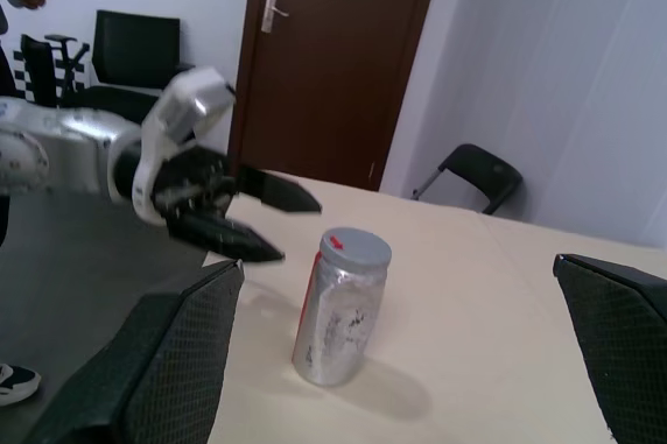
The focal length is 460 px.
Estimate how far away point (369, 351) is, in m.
0.41
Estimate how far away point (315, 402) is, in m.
0.34
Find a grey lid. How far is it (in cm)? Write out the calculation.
Pixel: (351, 249)
Edge pixels: (321, 249), (391, 249)
Size in the image = 391 - 321 = 70 px
Real size ≈ 5.2 cm
Distance from the camera = focal length × real size / size in the image = 460 × 5.2 / 70 = 34.2 cm
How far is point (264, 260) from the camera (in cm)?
33.7
